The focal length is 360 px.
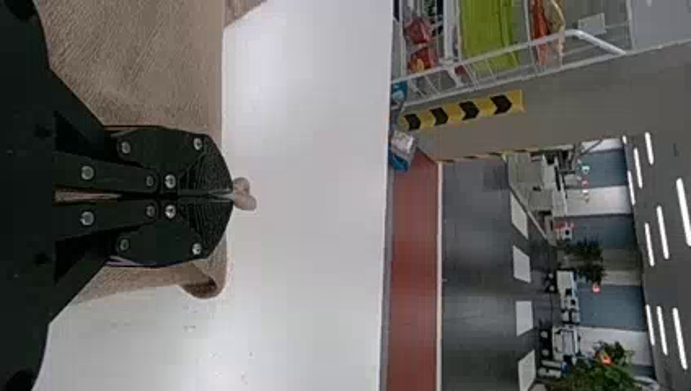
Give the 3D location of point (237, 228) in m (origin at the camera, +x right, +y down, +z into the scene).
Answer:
(-0.091, 0.028, 0.282)

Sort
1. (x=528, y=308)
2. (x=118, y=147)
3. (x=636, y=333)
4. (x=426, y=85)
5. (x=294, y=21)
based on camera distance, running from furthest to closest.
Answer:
(x=636, y=333) → (x=528, y=308) → (x=426, y=85) → (x=294, y=21) → (x=118, y=147)

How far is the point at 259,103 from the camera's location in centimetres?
31.5

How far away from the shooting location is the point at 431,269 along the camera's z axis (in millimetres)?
2904

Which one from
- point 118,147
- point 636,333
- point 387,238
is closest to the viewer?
point 118,147

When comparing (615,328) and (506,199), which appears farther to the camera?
(615,328)

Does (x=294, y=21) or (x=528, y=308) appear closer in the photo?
(x=294, y=21)

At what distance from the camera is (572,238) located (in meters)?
11.673

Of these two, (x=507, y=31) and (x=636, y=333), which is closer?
(x=507, y=31)

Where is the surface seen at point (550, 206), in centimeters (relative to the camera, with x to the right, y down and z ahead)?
(443.5, 26.7, 783.9)

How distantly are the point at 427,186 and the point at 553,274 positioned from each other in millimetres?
10037

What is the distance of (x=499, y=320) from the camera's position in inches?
187.54

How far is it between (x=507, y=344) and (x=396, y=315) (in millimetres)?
3599

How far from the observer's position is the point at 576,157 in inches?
383.69

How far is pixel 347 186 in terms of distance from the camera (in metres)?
0.420

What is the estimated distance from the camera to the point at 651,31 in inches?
54.22

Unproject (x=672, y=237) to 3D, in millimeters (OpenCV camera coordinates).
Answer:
(6913, 925, 7549)

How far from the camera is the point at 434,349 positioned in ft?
9.206

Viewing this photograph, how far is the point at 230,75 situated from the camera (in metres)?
0.291

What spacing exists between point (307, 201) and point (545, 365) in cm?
919.3

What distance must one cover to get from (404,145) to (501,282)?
370.1 cm

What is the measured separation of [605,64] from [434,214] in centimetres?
164.9

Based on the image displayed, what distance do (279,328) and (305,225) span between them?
0.098 m
